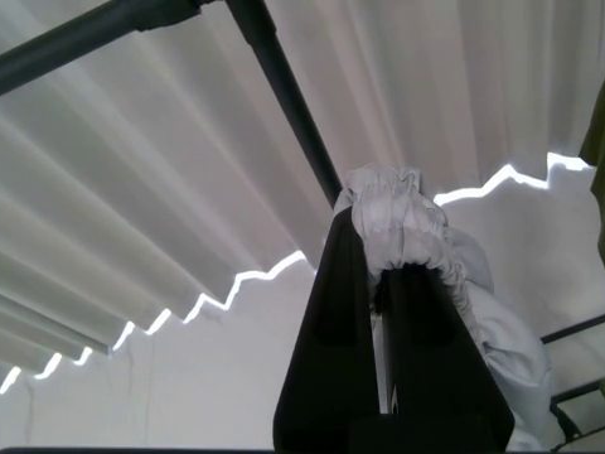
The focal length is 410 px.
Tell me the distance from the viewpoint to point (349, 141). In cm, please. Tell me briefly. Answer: Seen from the camera, point (349, 141) lies at a depth of 120.7 centimeters.
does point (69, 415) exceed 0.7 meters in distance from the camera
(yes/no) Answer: yes
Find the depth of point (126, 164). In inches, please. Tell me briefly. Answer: Point (126, 164) appears at a camera distance of 44.9 inches.
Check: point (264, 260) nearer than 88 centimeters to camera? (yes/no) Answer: no
